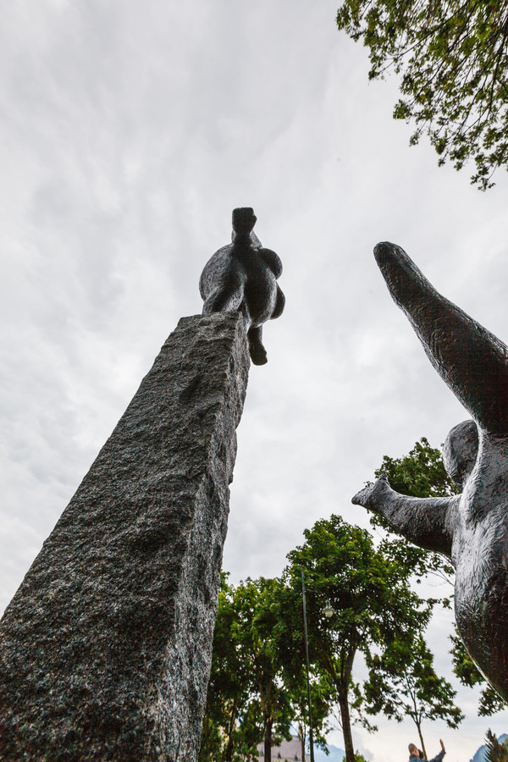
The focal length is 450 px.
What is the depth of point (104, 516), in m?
1.80
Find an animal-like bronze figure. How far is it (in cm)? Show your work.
Pixel: (245, 281)
Opposite edges: (234, 210), (255, 364)
Size in the image = √((255 − 234)² + (364 − 210)²) = 155 px
Actual size ≈ 125.0 cm
Distance = focal length × actual size / size in the image = 450 × 125.0 / 155 = 362.9 cm
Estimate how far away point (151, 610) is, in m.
1.49
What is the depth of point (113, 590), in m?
1.56
